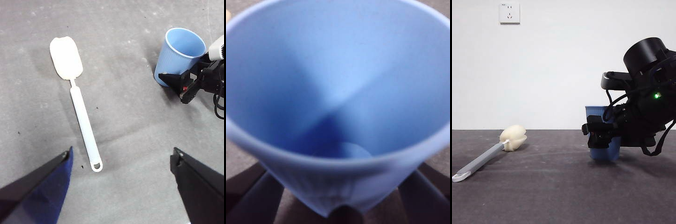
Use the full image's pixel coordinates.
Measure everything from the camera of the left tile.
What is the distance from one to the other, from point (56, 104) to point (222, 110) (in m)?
0.363

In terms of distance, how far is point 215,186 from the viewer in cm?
8.3

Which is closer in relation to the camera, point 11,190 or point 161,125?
point 11,190

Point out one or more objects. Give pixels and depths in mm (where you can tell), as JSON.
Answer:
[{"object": "cup", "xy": [180, 53]}, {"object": "brush", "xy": [80, 109], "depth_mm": 393}]

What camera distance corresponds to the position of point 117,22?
22.88 inches

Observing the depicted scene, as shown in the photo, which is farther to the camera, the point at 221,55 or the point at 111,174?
the point at 111,174

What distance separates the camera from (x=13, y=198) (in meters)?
0.078

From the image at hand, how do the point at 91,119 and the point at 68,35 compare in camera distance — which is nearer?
the point at 91,119

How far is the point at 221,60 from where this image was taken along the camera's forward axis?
0.342 m

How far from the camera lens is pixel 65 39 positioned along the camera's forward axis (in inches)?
16.99

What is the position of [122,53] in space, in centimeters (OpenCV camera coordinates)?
(2.6, -14.4, 52.3)

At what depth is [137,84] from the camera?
0.477 metres

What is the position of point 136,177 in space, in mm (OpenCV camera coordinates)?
(42, 113, 366)

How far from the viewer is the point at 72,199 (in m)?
0.332

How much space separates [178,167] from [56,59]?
362 mm

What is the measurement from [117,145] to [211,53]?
0.224 metres

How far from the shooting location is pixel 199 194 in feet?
0.310
